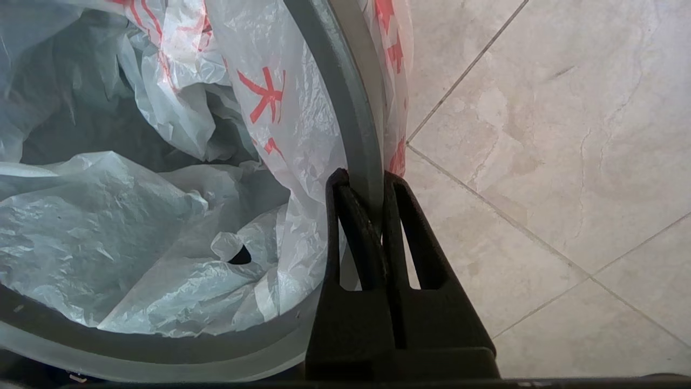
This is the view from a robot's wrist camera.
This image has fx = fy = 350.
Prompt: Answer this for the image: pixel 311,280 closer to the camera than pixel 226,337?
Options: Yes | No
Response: Yes

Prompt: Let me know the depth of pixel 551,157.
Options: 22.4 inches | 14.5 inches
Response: 14.5 inches

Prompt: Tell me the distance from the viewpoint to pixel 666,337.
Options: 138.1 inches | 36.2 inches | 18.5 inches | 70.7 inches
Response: 18.5 inches

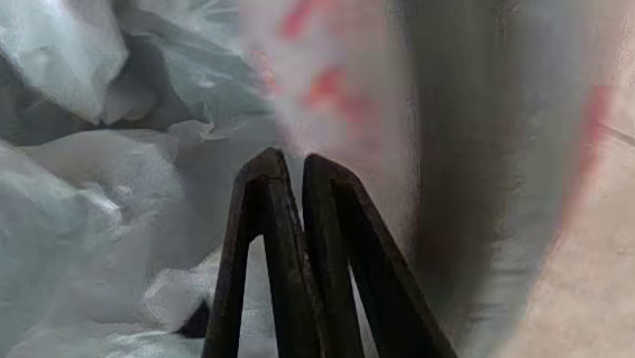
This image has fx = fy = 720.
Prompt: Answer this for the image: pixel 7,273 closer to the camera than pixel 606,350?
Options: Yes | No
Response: Yes

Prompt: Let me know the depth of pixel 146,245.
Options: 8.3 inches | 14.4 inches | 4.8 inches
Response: 8.3 inches

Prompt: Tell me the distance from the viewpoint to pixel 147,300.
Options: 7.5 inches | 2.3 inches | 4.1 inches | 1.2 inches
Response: 7.5 inches

